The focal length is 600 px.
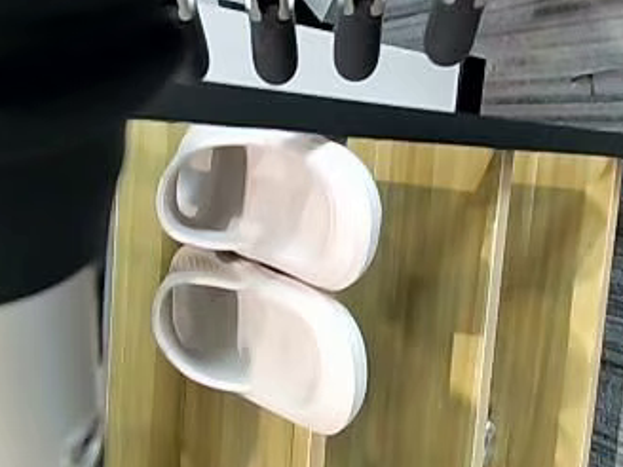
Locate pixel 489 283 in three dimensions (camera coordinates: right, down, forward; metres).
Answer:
(0.146, 0.040, 0.514)

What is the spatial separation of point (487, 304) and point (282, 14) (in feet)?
1.340

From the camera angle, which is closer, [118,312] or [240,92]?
[240,92]

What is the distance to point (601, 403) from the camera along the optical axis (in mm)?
728

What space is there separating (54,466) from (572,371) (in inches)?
26.04

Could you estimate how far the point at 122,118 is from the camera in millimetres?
58

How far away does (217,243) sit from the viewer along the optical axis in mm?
426

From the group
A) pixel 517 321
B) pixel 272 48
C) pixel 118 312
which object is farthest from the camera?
pixel 517 321

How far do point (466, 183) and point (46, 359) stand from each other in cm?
48.6

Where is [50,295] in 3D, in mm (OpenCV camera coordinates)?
(-26, 6, 58)

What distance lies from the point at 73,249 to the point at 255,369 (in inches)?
14.50

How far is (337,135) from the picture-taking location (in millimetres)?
366

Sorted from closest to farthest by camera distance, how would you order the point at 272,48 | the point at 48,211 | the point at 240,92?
the point at 48,211 → the point at 272,48 → the point at 240,92

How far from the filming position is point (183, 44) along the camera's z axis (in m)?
0.065

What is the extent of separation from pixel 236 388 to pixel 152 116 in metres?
0.211

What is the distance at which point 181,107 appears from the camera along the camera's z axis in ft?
0.979

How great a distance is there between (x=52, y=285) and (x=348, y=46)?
14.0 centimetres

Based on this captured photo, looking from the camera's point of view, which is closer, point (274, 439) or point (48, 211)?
point (48, 211)

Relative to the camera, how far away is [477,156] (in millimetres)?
509

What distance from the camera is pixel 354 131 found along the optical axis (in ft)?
1.222

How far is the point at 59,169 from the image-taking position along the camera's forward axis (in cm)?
5.3

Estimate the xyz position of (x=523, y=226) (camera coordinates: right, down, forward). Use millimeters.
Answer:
(225, -9, 663)

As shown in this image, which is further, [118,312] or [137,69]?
[118,312]
